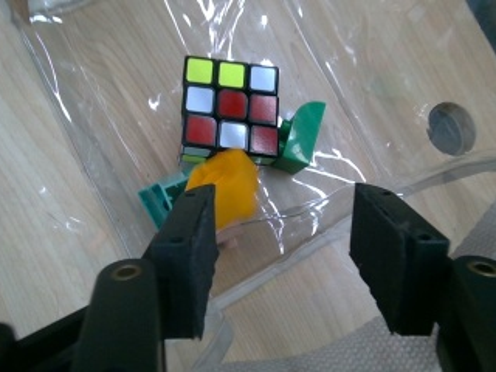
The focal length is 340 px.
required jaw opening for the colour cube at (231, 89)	0.055 m.
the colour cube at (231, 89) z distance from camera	0.195 m.
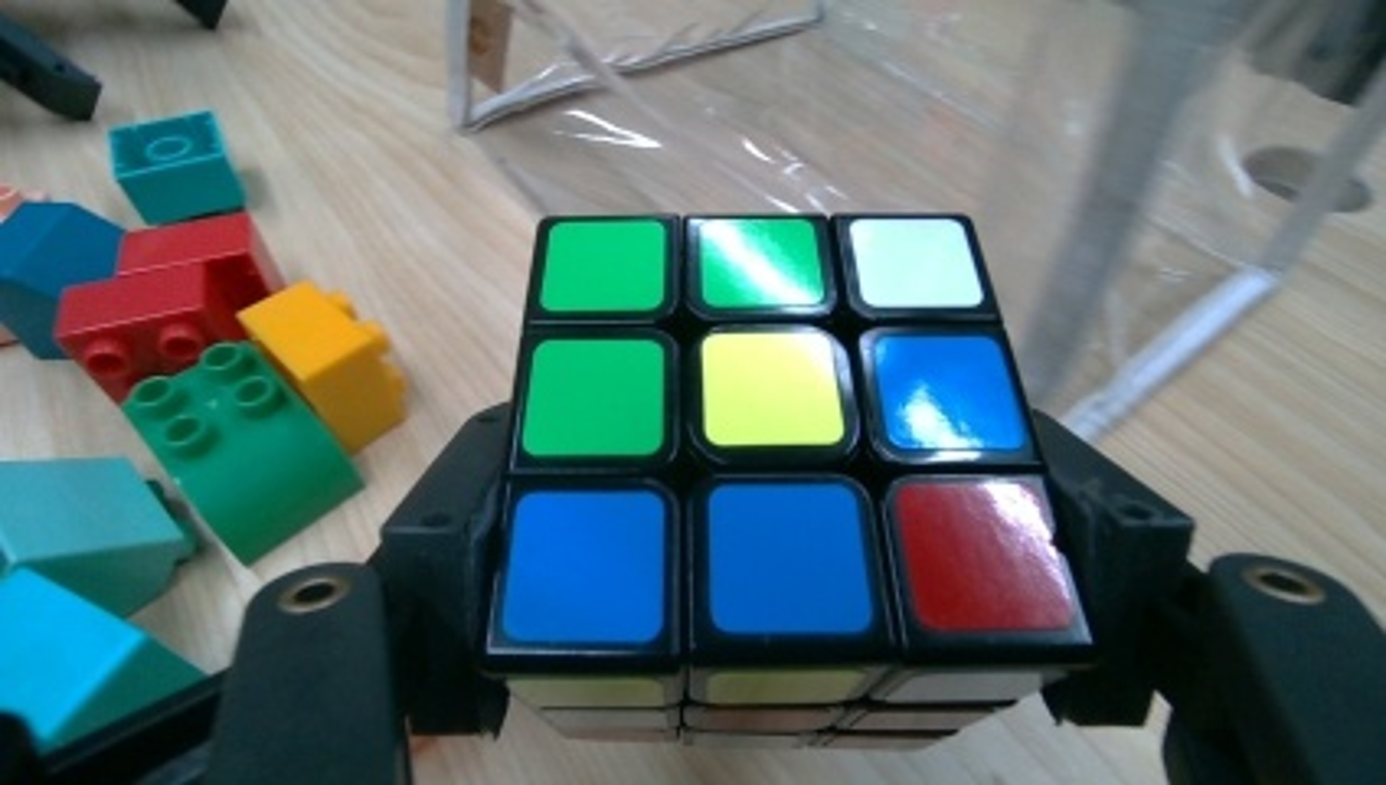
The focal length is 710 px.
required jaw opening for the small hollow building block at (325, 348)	0.022 m.
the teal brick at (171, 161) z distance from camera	0.230 m.
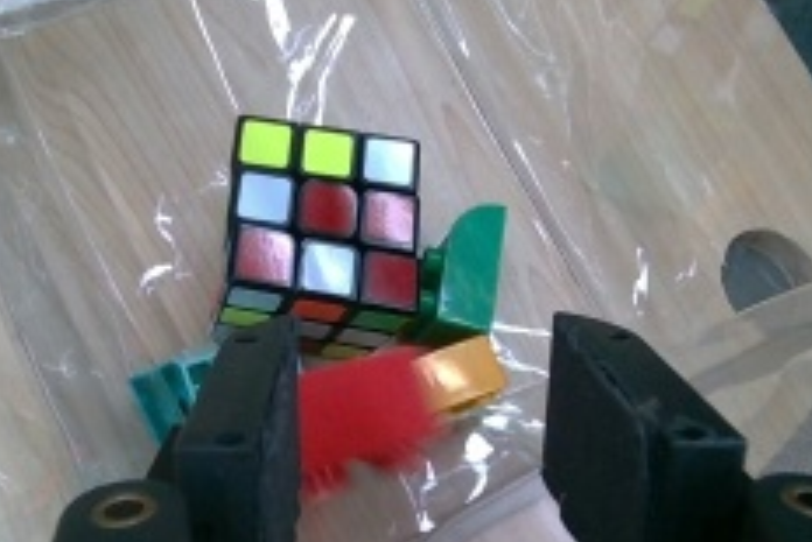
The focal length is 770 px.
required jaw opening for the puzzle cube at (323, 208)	0.053 m.
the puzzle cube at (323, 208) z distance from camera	0.221 m.
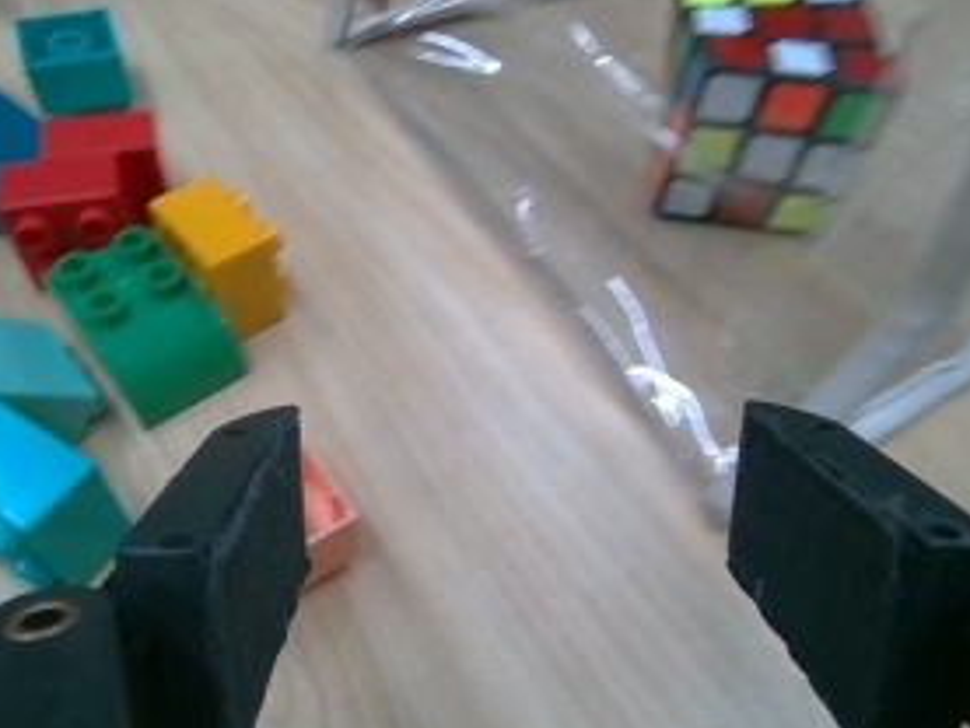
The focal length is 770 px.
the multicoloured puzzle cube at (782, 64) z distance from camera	0.215 m.
